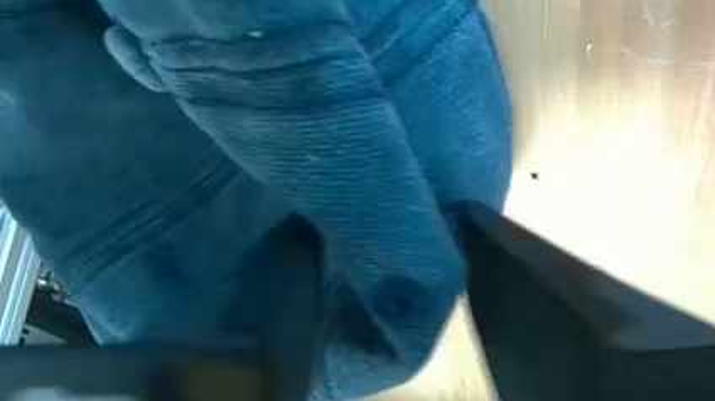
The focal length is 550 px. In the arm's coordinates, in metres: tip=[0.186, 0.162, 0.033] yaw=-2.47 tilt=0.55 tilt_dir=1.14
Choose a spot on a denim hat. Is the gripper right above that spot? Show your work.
Denim hat: pixel (385, 256)
Spot straight below the gripper: (403, 235)
Error right in the picture: about 0.002 m
Error up in the picture: about 0.006 m, after correcting for the viewing angle (in raw pixels, the point is below the landing spot)
Picture right, in the arm's axes = (cos(yaw), sin(yaw)) = (cos(-2.47), sin(-2.47)) = (-0.783, -0.622)
Picture up, in the arm's axes = (-sin(yaw), cos(yaw)) = (0.622, -0.783)
Move = error right * picture right + error up * picture up = 0.002 * (-0.783, -0.622) + 0.006 * (0.622, -0.783) = (0.002, -0.006) m
Goal = tip + move = (0.186, 0.162) + (0.002, -0.006) = (0.188, 0.156) m
Distance to move = sqrt(0.002^2 + (-0.006)^2) = 0.006 m
Lined up (within 0.02 m)? 0.006 < 0.02, so yes
